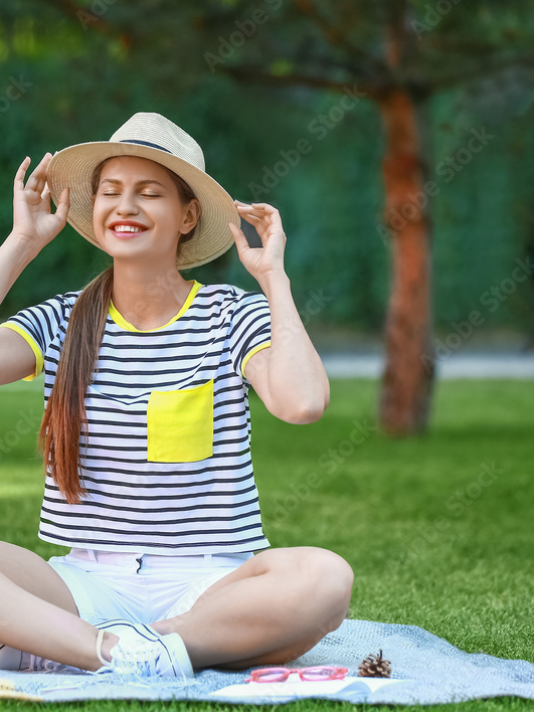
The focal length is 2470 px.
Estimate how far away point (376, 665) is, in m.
5.531
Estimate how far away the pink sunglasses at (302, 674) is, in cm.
535.9
